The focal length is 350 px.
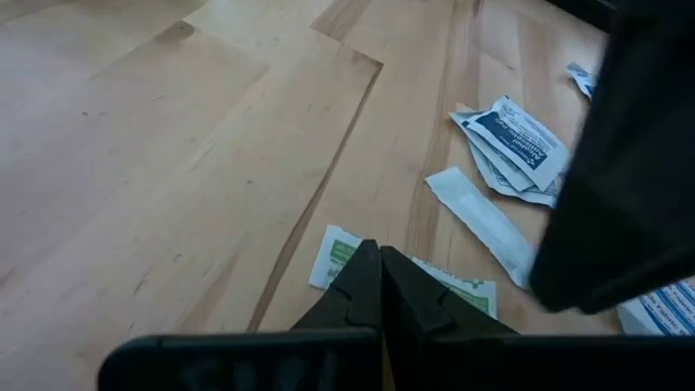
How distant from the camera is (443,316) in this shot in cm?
6.4

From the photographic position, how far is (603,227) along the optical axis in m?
0.079

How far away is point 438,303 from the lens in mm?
69

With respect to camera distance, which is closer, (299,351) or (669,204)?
(299,351)

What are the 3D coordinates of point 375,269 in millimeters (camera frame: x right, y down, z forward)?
(7, 18, 87)

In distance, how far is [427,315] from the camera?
0.213ft

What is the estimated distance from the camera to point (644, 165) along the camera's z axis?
7.2 cm

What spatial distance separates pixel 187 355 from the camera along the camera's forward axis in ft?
0.116

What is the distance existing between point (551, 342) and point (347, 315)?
0.036 meters

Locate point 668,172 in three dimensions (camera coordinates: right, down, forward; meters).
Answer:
(0.064, -0.005, 0.070)

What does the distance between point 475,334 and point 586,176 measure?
48 mm

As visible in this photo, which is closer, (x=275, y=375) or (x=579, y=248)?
(x=275, y=375)

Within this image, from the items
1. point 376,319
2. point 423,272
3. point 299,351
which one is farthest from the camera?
point 423,272

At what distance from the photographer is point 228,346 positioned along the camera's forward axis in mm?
35

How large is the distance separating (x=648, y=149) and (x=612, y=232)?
0.75 inches

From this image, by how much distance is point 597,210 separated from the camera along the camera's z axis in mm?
79

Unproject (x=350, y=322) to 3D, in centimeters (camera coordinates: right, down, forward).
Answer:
(0.1, 2.2, 6.1)

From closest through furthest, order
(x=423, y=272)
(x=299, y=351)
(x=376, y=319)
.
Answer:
(x=299, y=351) → (x=376, y=319) → (x=423, y=272)

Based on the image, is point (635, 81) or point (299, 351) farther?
point (635, 81)

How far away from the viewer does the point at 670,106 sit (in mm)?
68
